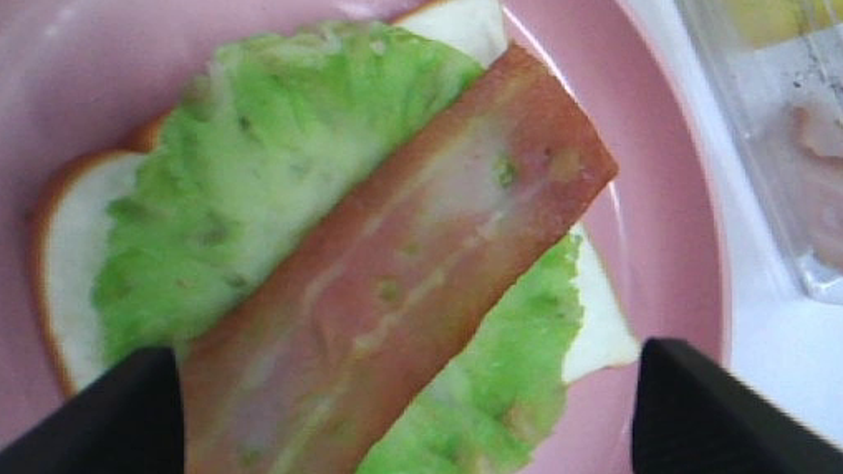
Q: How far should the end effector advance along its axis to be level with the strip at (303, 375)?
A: 4.3 cm
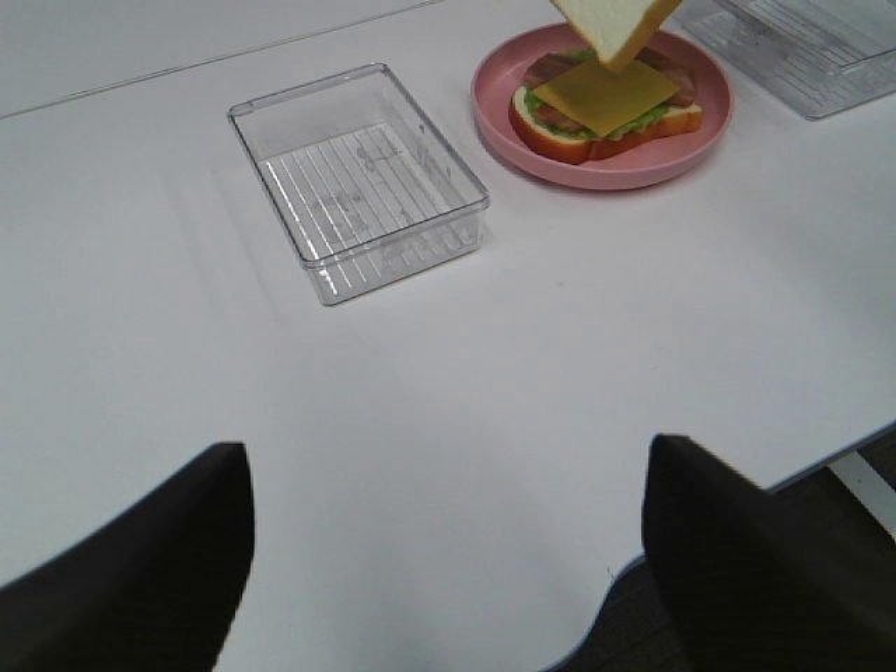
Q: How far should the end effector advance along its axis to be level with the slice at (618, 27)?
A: 40.0 cm
